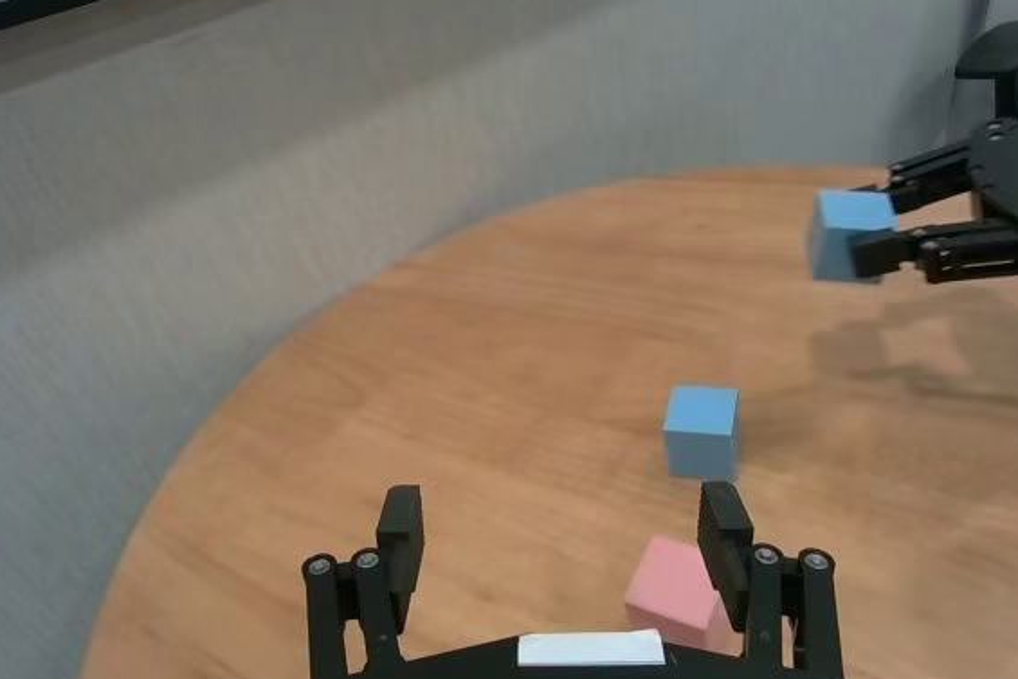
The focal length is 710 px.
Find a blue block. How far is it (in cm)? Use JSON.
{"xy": [698, 429], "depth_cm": 30.5}
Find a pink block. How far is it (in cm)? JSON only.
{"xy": [671, 598], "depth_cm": 24.3}
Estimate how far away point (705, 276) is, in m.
0.451
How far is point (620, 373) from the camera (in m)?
0.393
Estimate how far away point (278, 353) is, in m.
0.495
